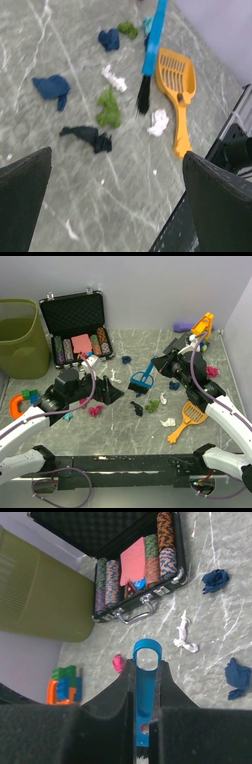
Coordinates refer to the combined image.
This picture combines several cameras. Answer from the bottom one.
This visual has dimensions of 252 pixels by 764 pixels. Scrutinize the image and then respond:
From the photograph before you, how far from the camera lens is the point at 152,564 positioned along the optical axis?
20.21 inches

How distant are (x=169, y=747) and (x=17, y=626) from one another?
0.637m

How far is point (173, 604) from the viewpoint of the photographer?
49.4cm

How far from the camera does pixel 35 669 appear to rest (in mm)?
810

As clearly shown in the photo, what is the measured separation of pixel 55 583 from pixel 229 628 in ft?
1.473

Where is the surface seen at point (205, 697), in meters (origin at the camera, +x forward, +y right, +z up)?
(0.384, 0.140, -0.105)

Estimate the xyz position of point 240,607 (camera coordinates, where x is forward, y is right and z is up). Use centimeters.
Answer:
(37.6, 20.1, 5.4)

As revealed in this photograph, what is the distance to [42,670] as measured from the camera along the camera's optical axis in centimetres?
82.5

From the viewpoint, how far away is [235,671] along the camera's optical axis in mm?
337

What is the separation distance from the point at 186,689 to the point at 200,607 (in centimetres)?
16.4

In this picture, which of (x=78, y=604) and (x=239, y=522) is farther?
(x=78, y=604)

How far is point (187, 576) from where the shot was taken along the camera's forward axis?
0.481 metres

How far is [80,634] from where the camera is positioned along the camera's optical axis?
0.696 metres

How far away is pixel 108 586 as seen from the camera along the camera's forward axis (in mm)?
622

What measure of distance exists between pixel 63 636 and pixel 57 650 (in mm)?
190

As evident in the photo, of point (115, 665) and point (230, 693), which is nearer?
point (230, 693)

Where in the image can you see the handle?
[146, 685]

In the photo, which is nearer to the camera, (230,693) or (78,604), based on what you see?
(230,693)
